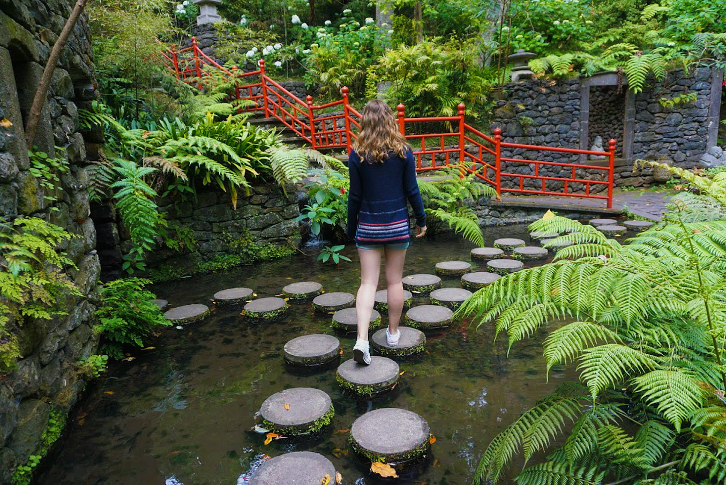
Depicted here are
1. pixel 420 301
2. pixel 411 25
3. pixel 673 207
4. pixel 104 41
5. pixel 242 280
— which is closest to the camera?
pixel 673 207

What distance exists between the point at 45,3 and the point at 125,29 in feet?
13.0

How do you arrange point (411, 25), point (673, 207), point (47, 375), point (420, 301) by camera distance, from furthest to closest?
point (411, 25), point (420, 301), point (673, 207), point (47, 375)

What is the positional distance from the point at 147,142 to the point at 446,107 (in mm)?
6364

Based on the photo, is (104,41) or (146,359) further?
(104,41)

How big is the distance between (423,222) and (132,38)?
5619 millimetres

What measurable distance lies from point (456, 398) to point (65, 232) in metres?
2.43

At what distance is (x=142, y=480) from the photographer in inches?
80.3

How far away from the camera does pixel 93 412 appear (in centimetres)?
260

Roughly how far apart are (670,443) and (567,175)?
9.71 meters

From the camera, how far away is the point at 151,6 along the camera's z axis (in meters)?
6.66

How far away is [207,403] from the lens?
2.67m

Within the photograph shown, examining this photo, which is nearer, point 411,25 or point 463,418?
point 463,418

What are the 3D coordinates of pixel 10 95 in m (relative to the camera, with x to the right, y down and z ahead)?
(-1.79, -0.75, 2.17)

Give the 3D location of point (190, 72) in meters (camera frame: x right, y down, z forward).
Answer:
(-4.03, -3.98, 9.96)

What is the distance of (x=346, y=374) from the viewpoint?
2830mm

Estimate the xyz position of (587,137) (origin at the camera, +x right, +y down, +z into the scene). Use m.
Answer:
(5.44, -2.53, 10.34)

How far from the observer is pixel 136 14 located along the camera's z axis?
6391mm

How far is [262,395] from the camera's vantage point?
9.00 ft

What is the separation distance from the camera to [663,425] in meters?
1.63

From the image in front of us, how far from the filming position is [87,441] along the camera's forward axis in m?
2.34

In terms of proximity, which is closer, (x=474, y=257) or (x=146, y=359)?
(x=146, y=359)

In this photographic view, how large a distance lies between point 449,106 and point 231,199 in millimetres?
5838
